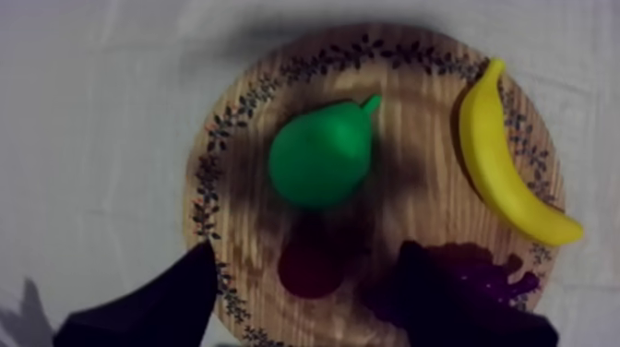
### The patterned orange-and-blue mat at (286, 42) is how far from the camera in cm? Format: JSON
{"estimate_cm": null}

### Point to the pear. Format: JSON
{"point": [321, 166]}

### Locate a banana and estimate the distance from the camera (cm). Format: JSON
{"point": [503, 166], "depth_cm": 21.6}

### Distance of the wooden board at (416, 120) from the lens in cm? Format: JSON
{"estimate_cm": 25.6}

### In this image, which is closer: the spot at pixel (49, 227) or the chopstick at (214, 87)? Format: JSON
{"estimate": null}

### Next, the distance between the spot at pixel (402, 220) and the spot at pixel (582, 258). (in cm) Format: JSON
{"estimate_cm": 18.1}

